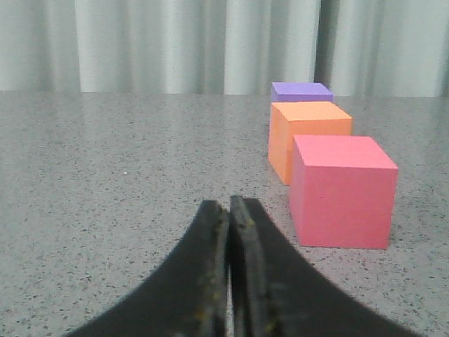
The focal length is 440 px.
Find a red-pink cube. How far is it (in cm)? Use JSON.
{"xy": [345, 176], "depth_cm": 28.2}
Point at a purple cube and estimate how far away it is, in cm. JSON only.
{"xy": [283, 91], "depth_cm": 48.4}
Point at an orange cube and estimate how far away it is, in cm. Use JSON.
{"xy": [321, 118], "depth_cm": 38.0}
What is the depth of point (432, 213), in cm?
35.0
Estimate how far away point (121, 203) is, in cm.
35.3
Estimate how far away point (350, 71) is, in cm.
71.9
